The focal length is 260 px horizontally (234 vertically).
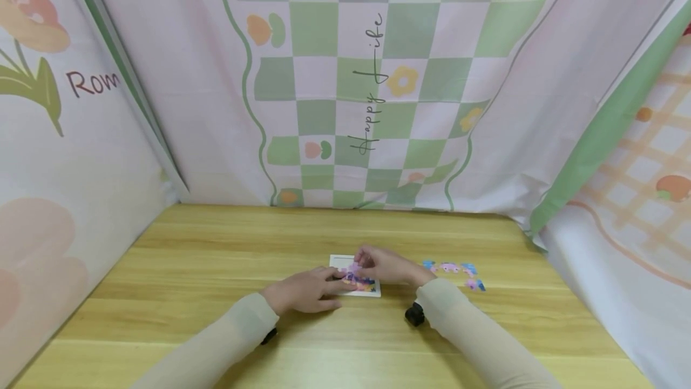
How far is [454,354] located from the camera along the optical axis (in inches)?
17.25

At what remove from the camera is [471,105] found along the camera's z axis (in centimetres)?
52.4

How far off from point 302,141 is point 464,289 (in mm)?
509

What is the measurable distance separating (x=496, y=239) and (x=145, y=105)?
3.012 ft

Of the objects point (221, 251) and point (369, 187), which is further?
point (369, 187)

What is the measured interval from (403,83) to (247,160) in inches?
16.15

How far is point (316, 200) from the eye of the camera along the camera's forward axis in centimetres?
74.5

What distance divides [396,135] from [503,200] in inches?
15.35

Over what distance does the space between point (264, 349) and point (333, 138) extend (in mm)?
479

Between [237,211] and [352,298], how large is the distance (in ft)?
1.405

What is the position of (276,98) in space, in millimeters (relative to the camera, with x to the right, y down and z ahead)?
(-116, -220, 530)

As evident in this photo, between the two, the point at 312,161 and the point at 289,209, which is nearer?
the point at 312,161

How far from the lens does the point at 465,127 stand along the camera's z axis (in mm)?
566

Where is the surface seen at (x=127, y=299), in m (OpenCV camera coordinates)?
(-0.405, 0.230, 0.510)

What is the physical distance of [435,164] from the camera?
0.631 meters

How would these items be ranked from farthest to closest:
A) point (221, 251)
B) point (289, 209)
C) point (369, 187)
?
point (289, 209)
point (369, 187)
point (221, 251)

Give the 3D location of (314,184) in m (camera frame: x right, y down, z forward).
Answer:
(-0.049, -0.031, 0.695)

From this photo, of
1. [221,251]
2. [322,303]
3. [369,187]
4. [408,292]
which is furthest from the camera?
[369,187]

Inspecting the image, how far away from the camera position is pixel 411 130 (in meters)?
0.565

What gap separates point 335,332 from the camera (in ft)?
1.521

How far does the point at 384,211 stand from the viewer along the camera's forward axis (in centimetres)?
76.6

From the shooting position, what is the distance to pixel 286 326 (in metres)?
0.470
